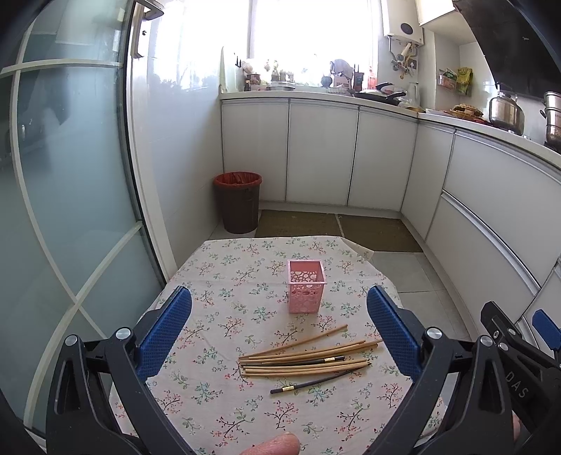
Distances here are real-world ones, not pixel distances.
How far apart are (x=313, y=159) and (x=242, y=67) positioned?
0.99 metres

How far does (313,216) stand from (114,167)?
48.02 inches

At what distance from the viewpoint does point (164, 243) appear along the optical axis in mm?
530

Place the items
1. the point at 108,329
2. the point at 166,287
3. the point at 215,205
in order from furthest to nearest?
the point at 215,205, the point at 166,287, the point at 108,329

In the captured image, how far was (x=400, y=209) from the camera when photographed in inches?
53.13

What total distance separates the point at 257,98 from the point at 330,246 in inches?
36.89

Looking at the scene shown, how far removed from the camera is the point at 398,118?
1.04 metres

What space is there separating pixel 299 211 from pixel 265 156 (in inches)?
17.23

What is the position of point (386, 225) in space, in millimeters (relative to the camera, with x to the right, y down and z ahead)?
(714, -18, 1342)

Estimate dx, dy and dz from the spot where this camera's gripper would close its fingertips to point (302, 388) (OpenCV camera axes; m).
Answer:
(0.040, 0.253, 0.179)

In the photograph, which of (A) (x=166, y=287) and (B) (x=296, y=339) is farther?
(A) (x=166, y=287)

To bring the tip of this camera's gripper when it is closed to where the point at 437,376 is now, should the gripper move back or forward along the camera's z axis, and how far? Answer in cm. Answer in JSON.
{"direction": "back", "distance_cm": 8.9}

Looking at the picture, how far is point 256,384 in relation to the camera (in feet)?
1.03

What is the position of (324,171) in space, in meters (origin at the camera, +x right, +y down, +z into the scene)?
(0.267, -0.351, 1.276)

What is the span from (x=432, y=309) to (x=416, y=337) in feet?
3.16

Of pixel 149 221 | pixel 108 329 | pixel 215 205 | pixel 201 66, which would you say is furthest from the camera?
pixel 215 205

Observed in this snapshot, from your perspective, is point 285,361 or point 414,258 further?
point 414,258

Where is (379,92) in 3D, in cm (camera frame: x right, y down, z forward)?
(66.3, -91.0, 112.8)

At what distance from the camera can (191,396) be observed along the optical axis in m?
0.28

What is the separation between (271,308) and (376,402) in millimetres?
313

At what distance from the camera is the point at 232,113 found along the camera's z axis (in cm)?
112.6

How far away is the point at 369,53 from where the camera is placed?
4.245ft

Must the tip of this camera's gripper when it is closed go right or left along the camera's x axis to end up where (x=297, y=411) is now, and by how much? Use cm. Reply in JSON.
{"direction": "right", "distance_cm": 3.0}

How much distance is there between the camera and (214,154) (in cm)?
113.5

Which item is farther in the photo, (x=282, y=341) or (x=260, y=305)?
(x=260, y=305)

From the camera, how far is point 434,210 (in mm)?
935

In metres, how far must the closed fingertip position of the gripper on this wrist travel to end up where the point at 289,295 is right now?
0.32
